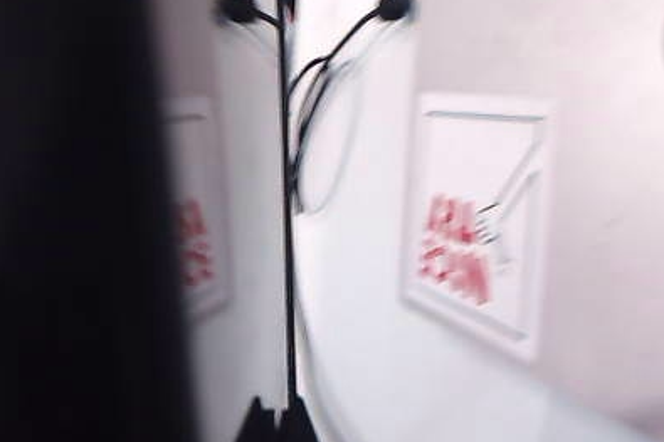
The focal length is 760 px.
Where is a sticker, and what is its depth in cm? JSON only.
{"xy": [476, 209], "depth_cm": 29.8}
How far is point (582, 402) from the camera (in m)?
0.24
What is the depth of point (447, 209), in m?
0.32
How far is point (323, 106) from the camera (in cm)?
49.6
